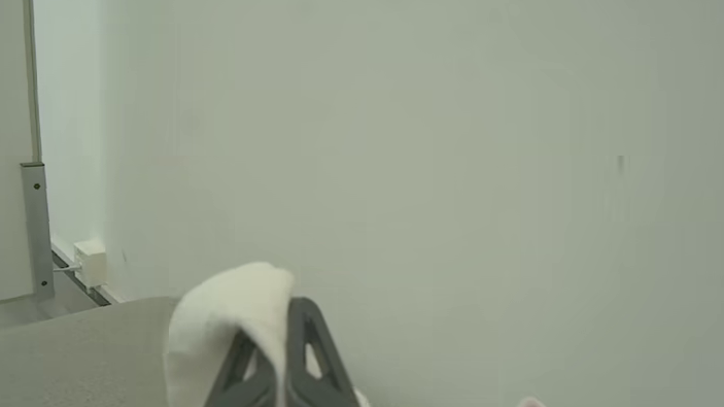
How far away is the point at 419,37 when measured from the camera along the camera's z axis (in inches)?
23.61

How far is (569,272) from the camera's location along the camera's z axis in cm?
49.2

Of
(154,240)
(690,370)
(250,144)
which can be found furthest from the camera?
(154,240)

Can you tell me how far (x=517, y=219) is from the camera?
0.526 meters

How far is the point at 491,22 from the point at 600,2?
0.326ft

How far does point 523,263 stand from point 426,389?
19.2 cm

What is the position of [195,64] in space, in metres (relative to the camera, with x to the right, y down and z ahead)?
(-0.268, -0.220, 0.830)

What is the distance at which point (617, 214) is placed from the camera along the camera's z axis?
0.469 metres

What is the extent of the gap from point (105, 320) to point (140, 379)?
0.494 feet

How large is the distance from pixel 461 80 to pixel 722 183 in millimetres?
253

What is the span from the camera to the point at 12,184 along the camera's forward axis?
2.738 ft

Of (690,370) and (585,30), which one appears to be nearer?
(690,370)

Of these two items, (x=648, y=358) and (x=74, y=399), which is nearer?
(x=74, y=399)

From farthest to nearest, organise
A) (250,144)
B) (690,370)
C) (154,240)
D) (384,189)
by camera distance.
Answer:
1. (154,240)
2. (250,144)
3. (384,189)
4. (690,370)

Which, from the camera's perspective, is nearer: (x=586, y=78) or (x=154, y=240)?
(x=586, y=78)

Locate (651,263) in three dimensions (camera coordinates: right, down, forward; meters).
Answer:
(0.242, 0.052, 0.450)

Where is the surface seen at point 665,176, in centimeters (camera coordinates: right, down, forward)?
(24.5, -1.9, 44.8)

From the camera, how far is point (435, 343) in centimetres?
58.2

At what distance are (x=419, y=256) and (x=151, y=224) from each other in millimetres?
609

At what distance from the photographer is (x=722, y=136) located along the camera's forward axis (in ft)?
1.400

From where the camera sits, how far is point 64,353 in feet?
1.485

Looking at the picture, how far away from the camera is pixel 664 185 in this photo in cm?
44.9

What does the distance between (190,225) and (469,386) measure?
58.6cm
